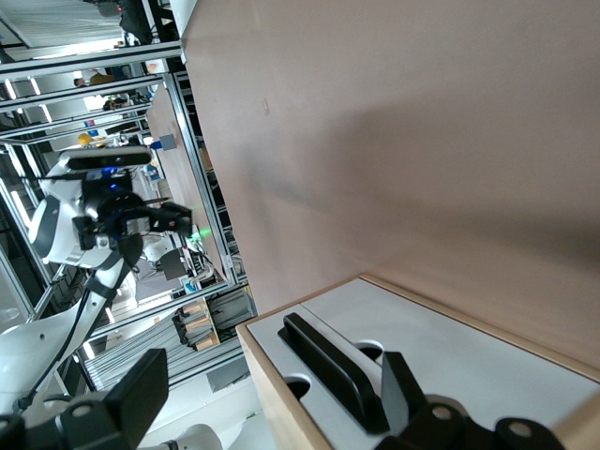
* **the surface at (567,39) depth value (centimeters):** 21.7
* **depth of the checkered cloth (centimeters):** not in the image
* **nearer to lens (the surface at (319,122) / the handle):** handle
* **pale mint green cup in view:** no
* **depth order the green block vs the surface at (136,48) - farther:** not in frame
